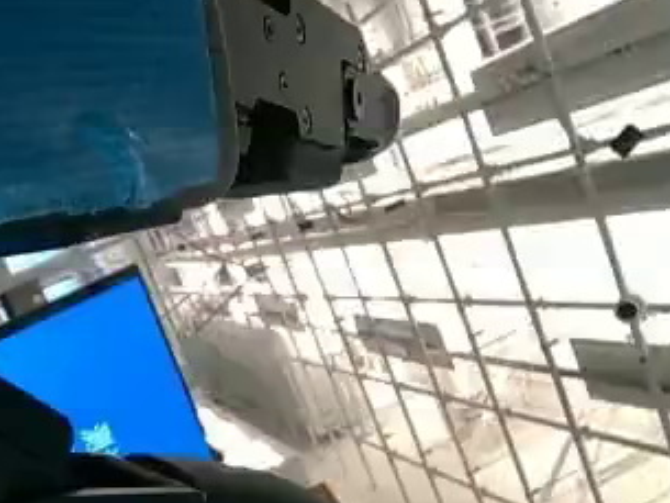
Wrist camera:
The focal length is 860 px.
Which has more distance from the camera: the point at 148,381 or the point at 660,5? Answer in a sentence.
Looking at the point at 660,5 and the point at 148,381, the one further back is the point at 660,5.
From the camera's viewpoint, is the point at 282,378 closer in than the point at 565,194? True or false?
false
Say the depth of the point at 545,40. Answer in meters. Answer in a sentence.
In camera coordinates, the point at 545,40 has a depth of 3.3 m.
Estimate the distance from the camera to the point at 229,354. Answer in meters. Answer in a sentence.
Looking through the camera, the point at 229,354 is about 5.9 m away.
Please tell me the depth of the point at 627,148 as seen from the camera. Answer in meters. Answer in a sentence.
Looking through the camera, the point at 627,148 is about 3.1 m away.
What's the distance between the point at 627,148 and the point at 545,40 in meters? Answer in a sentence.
The straight-line distance between the point at 627,148 and the point at 545,40 is 0.5 m.
